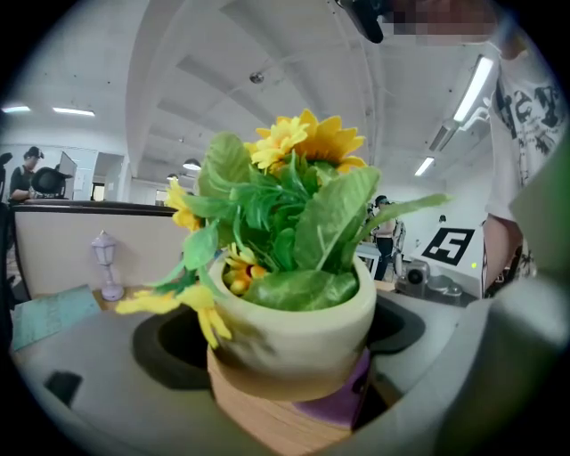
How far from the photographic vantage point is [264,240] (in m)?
0.092

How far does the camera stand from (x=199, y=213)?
0.084m

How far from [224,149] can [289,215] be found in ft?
0.241

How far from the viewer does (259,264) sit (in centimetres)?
8.8

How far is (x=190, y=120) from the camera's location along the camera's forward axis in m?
2.629

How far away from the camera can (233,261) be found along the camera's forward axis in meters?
0.091

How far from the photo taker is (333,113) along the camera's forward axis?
8.266 feet

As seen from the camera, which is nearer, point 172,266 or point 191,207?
point 191,207

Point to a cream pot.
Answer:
(294, 320)

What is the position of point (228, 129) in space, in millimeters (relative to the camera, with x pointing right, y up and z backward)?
(-1697, 2846, -3302)

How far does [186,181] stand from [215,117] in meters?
3.581

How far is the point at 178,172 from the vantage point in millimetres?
4919

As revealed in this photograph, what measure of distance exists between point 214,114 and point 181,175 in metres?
3.556

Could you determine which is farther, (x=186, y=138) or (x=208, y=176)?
(x=186, y=138)

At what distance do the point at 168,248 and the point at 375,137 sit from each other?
424.5cm

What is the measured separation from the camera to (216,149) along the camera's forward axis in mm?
89

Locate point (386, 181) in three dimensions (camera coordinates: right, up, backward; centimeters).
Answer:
(369.2, 162.4, -412.7)
